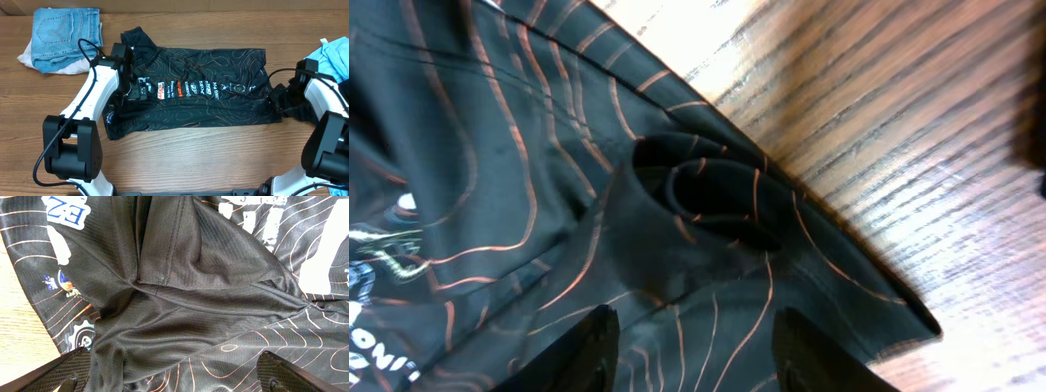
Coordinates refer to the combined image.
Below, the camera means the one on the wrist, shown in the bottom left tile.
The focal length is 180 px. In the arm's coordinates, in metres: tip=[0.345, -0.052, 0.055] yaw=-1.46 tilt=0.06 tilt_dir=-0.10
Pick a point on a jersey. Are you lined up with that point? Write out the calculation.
Jersey: at (180, 305)
Spot straight below the gripper: (173, 306)
Error right in the picture ≈ 0.005 m
Error up in the picture ≈ 0.002 m
Picture right, in the arm's axes = (cos(yaw), sin(yaw)) = (cos(-1.46), sin(-1.46)) = (0.111, -0.994)
Picture up, in the arm's axes = (-sin(yaw), cos(yaw)) = (0.994, 0.111)
Move = error right × picture right + error up × picture up = 0.005 × (0.111, -0.994) + 0.002 × (0.994, 0.111) = (0.003, -0.005) m
New position = tip + move = (0.345, -0.052) + (0.003, -0.005) = (0.348, -0.057) m
Distance to move = √(0.003² + (-0.005)²) = 0.006 m
Lined up (within 0.02 m)? 0.006 < 0.02, so yes
